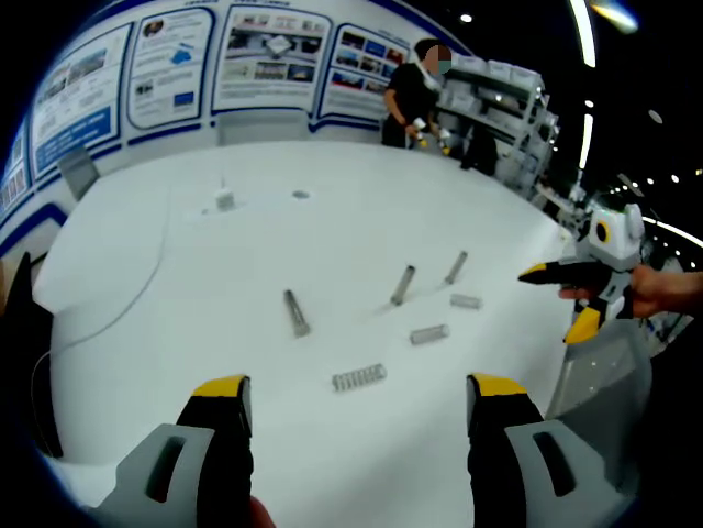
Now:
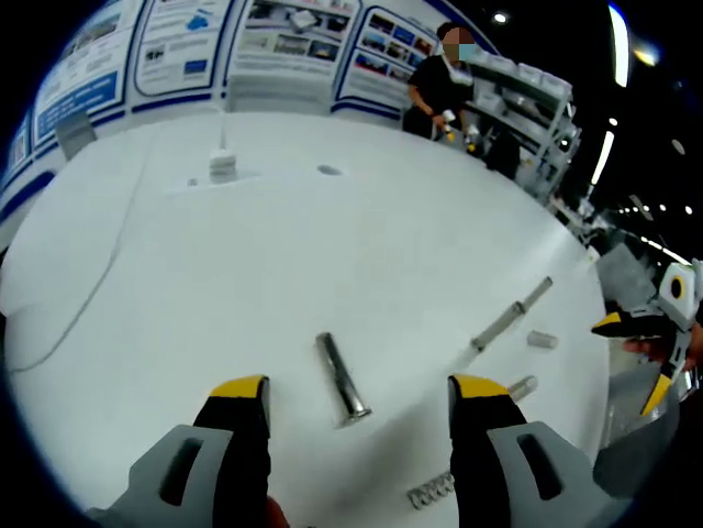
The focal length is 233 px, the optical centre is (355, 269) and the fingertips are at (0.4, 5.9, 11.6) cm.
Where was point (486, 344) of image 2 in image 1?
[404, 300]
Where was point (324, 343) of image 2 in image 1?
[288, 303]
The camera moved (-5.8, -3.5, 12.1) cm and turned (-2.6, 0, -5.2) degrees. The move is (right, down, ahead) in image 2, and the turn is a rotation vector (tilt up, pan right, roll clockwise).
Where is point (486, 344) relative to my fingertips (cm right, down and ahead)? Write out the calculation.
In image 1: (404, 300)
Lens distortion: too large to triangulate
Estimated depth ≈ 17.5 cm
Right of the camera ≈ 11.5 cm
Down from the camera ≈ 6.7 cm
From the fingertips = (right, down, depth) - fingertips = (11.5, 6.7, 17.5) - (0.4, 5.9, 11.6) = (11.1, 0.8, 5.9) cm
If I closed now, would that point be between the fingertips? no
